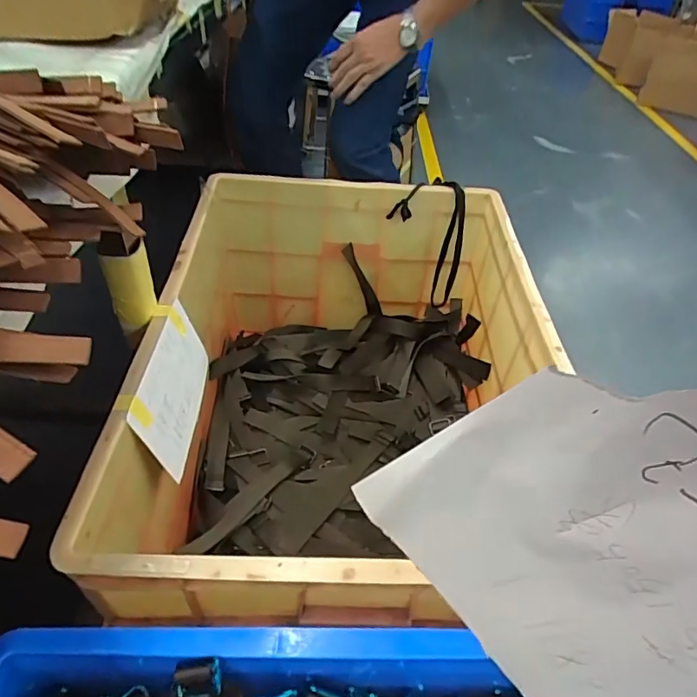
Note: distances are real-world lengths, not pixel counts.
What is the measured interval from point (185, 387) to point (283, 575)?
0.367 meters

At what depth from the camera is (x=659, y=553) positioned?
0.350 metres

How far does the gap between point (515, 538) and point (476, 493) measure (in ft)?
0.152

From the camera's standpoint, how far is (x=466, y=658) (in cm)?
45.5

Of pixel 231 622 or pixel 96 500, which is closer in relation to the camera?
pixel 96 500

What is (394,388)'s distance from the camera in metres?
1.180

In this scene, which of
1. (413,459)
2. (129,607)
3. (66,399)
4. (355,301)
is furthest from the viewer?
(355,301)

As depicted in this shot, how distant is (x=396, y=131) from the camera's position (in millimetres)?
1460

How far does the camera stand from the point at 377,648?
1.497ft

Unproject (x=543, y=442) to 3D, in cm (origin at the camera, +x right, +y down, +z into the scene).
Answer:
(12.9, 6.2, 33.9)

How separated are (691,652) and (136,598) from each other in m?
0.569

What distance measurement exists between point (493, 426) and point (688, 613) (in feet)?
0.624

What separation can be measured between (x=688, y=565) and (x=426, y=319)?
99.5 cm

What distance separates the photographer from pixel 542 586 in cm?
37.6

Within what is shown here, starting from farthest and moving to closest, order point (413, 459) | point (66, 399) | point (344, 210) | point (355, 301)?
point (355, 301) → point (344, 210) → point (66, 399) → point (413, 459)

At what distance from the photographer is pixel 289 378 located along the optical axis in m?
1.163

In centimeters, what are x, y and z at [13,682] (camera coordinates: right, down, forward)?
(-30.4, 30.3, 46.4)

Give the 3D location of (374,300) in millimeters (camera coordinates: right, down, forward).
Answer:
(65, -123, 1311)

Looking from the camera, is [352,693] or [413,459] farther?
[352,693]

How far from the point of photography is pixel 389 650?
0.456m

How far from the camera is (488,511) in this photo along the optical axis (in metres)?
0.366

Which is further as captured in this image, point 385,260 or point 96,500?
point 385,260

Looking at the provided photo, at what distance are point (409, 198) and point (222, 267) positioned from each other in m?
0.465
